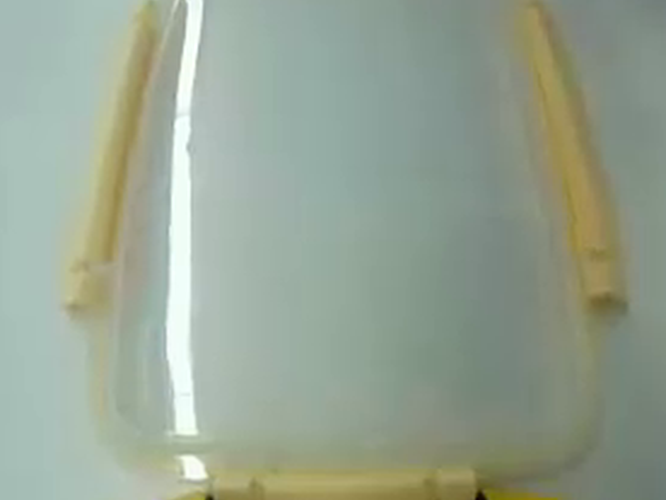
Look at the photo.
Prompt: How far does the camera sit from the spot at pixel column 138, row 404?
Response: 12.8 centimeters

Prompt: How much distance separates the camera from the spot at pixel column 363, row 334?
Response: 13.3 centimeters

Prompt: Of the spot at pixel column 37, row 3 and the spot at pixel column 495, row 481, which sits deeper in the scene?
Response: The spot at pixel column 37, row 3

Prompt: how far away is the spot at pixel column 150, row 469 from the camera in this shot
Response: 12.2 centimeters

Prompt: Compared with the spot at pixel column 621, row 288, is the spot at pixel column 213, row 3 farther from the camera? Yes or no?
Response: Yes

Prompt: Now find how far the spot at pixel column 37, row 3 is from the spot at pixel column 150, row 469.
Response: 21.0 centimeters

